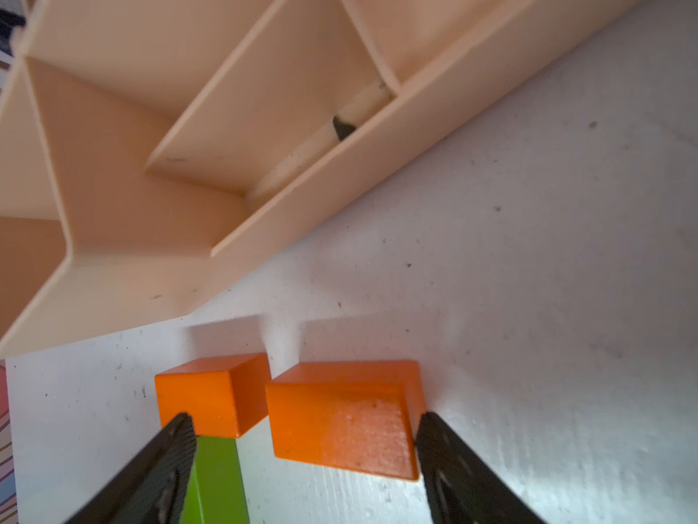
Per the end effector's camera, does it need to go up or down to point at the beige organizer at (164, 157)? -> Up
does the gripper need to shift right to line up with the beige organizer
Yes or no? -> No
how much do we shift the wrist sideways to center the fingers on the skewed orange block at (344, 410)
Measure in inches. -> 0.5 inches right
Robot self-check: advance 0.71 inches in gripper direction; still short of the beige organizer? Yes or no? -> Yes
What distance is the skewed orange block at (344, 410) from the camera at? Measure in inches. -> 4.3 inches
